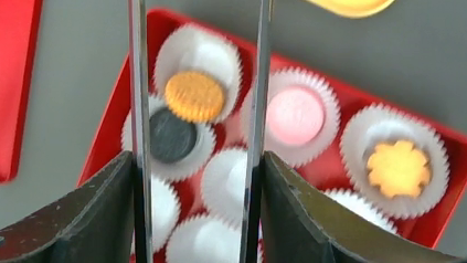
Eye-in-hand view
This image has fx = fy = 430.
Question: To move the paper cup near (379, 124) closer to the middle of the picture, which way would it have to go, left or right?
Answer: left

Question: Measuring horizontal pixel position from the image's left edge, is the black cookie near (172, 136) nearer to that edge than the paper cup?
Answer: yes

